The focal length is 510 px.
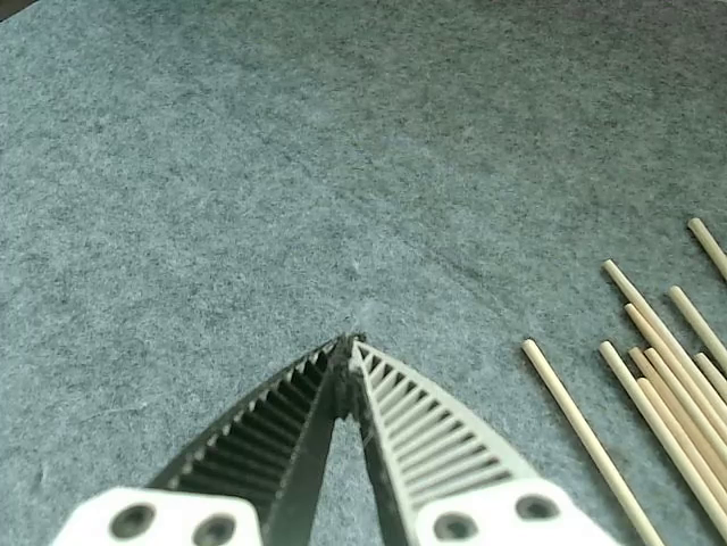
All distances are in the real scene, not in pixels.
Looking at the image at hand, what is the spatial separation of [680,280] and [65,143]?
0.328 meters

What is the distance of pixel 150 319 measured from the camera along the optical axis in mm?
234

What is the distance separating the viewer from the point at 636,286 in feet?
0.806

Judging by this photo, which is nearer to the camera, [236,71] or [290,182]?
[290,182]

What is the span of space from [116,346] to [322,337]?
0.297ft

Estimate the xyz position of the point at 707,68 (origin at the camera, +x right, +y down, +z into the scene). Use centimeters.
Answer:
(21.7, -12.9, 32.3)

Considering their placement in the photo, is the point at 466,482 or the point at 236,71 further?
the point at 236,71

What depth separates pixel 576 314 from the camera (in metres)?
0.238

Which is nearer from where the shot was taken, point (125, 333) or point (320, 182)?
point (125, 333)

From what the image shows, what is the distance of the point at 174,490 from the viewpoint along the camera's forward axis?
0.080 m

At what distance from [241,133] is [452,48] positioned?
14.7 cm

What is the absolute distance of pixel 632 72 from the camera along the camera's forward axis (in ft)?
1.049

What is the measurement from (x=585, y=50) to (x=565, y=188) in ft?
0.384

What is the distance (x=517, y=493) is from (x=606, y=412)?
16.3cm

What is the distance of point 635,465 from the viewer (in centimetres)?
20.6

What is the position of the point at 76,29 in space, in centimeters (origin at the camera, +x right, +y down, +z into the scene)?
(-18.6, -15.9, 33.3)

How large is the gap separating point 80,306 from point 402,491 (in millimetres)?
207

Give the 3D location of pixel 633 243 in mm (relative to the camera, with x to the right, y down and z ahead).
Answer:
(135, -15, 257)

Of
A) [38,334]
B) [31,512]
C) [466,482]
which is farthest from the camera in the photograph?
[38,334]

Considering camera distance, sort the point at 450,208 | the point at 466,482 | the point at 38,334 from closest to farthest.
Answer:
the point at 466,482
the point at 38,334
the point at 450,208

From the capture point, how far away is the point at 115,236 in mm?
256

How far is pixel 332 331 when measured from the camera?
0.232 metres

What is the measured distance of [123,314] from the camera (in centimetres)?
23.5
